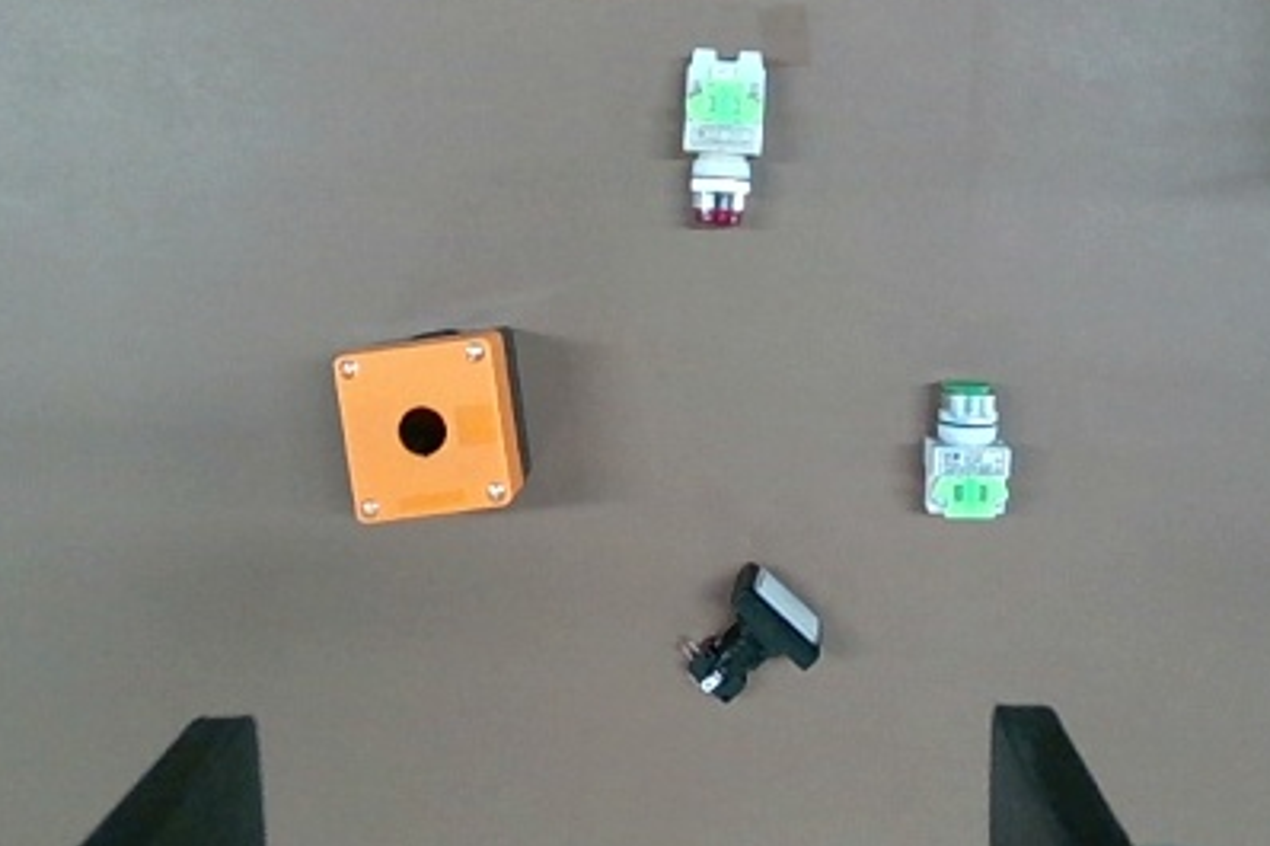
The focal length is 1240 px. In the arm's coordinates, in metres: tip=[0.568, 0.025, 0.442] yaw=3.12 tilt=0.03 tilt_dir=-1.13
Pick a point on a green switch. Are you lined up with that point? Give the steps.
Green switch: at (968, 451)
Spot straight below the gripper: (705, 343)
Gap right in the image ≈ 0.125 m
Gap up in the image ≈ -0.050 m
Image right, in the arm's axes = (cos(yaw), sin(yaw)) = (cos(3.12), sin(3.12)) = (-1.000, 0.022)
Image up, in the arm's axes = (-sin(yaw), cos(yaw)) = (-0.022, -1.000)
Move = gap right × image right + gap up × image up = 0.125 × (-1.000, 0.022) + (-0.050) × (-0.022, -1.000) = (-0.124, 0.053) m
Target = tip + move = (0.568, 0.025) + (-0.124, 0.053) = (0.444, 0.078) m
Length of the move = √((-0.124)² + 0.053²) = 0.135 m
Lined up (within 0.02 m)? 0.135 ≥ 0.02, so no
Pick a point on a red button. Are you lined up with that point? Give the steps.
Red button: at (725, 138)
Spot straight below the gripper: (705, 343)
Gap right in the image ≈ 0.012 m
Gap up in the image ≈ 0.099 m
Image right, in the arm's axes = (cos(yaw), sin(yaw)) = (cos(3.12), sin(3.12)) = (-1.000, 0.022)
Image up, in the arm's axes = (-sin(yaw), cos(yaw)) = (-0.022, -1.000)
Move = gap right × image right + gap up × image up = 0.012 × (-1.000, 0.022) + 0.099 × (-0.022, -1.000) = (-0.014, -0.099) m
Target = tip + move = (0.568, 0.025) + (-0.014, -0.099) = (0.554, -0.074) m
Length of the move = √((-0.014)² + (-0.099)²) = 0.100 m
Lined up (within 0.02 m)? 0.100 ≥ 0.02, so no
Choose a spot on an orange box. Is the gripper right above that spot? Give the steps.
Orange box: at (429, 426)
Spot straight below the gripper: (705, 343)
Gap right in the image ≈ -0.124 m
Gap up in the image ≈ -0.029 m
Image right, in the arm's axes = (cos(yaw), sin(yaw)) = (cos(3.12), sin(3.12)) = (-1.000, 0.022)
Image up, in the arm's axes = (-sin(yaw), cos(yaw)) = (-0.022, -1.000)
Move = gap right × image right + gap up × image up = -0.124 × (-1.000, 0.022) + (-0.029) × (-0.022, -1.000) = (0.125, 0.026) m
Target = tip + move = (0.568, 0.025) + (0.125, 0.026) = (0.693, 0.051) m
Length of the move = √(0.125² + 0.026²) = 0.128 m
Lined up (within 0.02 m)? 0.128 ≥ 0.02, so no
